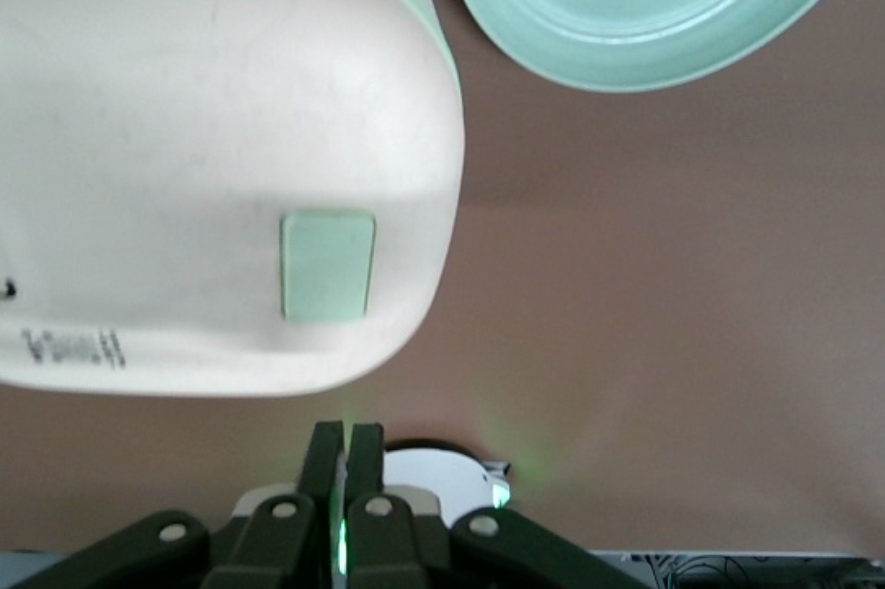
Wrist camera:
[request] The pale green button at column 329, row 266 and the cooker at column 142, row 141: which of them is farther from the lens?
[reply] the pale green button
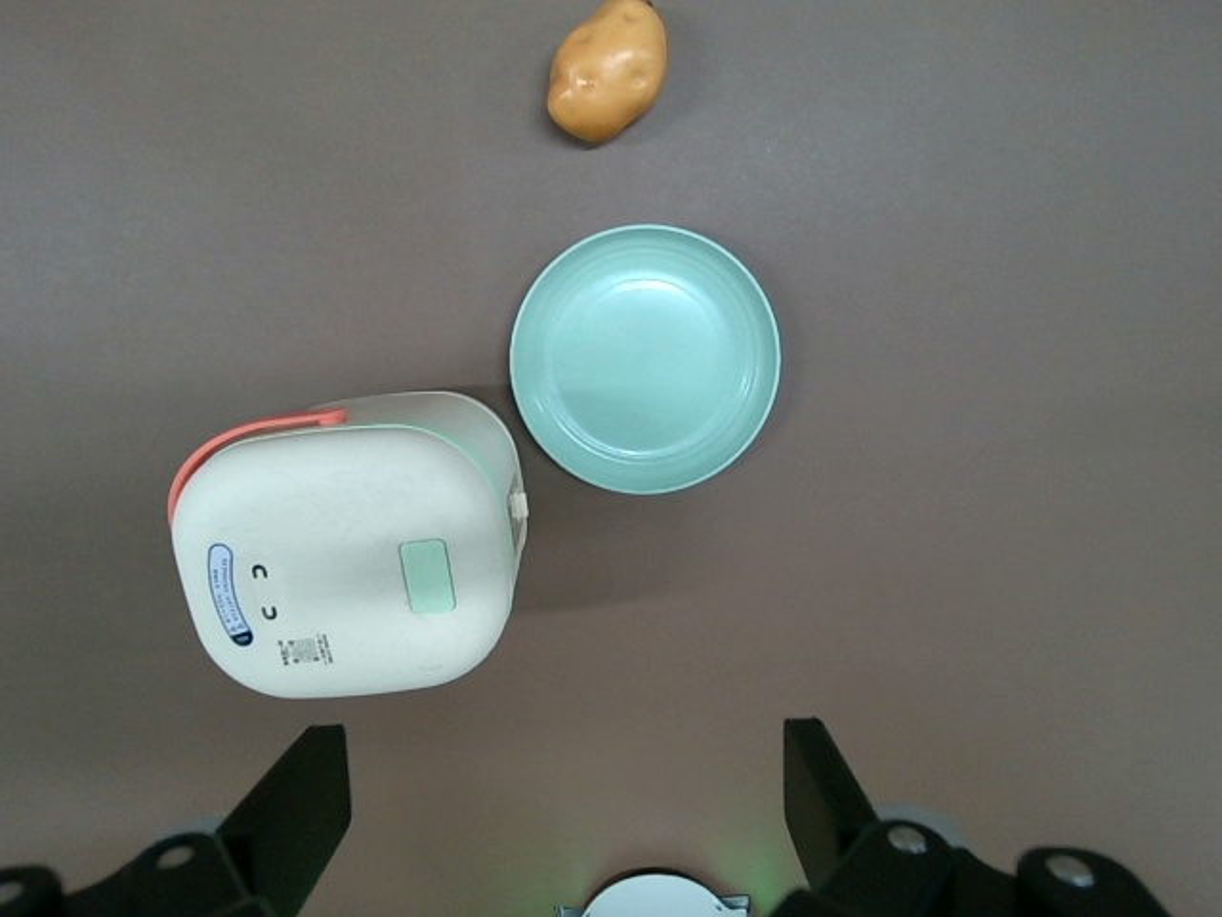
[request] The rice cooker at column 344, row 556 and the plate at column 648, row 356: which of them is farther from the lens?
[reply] the plate
